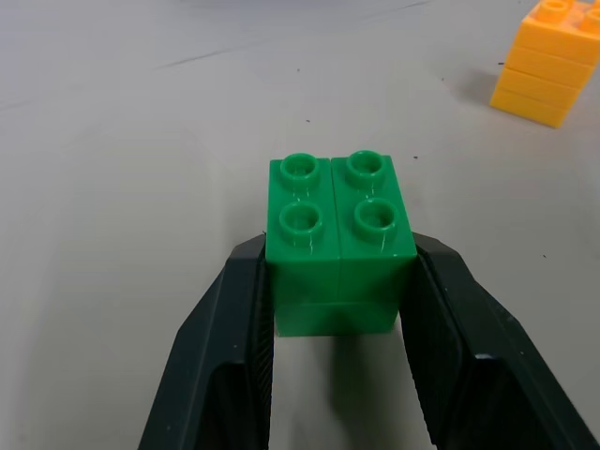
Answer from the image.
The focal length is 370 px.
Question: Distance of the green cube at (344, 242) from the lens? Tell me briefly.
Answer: In camera coordinates, the green cube at (344, 242) has a depth of 7.9 centimetres.

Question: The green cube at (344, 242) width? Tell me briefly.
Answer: The width across the green cube at (344, 242) works out to 3.1 centimetres.

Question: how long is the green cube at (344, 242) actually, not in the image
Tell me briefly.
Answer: The real-world length of the green cube at (344, 242) comes to approximately 4.5 centimetres.

